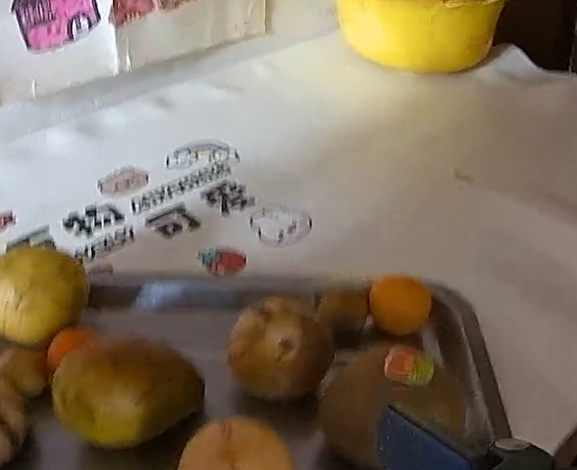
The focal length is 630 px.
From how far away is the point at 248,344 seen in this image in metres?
0.295

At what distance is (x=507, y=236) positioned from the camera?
426mm

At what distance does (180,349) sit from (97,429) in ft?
0.292

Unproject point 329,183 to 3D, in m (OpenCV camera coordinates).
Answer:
(0.032, -0.039, 0.476)

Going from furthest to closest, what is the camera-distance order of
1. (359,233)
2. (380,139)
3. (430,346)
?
(380,139) > (359,233) > (430,346)

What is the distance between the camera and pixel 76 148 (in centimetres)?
52.1

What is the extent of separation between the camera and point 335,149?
51.9 centimetres

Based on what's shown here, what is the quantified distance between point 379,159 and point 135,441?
31.9cm

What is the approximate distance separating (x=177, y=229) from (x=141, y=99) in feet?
0.718

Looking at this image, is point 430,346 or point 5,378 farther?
point 430,346

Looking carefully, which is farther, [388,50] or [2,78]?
[388,50]

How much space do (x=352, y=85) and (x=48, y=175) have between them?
1.013 ft

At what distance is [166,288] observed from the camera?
14.30 inches

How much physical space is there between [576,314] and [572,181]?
0.161 m

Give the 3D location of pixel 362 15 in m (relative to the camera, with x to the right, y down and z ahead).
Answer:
(0.079, -0.216, 0.600)

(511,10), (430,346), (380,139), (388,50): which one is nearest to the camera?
(430,346)

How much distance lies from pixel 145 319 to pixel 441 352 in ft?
0.557

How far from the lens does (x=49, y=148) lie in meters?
0.516

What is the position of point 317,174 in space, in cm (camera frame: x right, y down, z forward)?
(2.3, -4.7, 48.8)

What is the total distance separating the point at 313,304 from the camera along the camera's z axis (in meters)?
0.363

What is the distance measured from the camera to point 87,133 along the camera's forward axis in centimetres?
53.9

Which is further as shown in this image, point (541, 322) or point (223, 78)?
point (223, 78)

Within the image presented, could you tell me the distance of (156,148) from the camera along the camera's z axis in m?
0.520
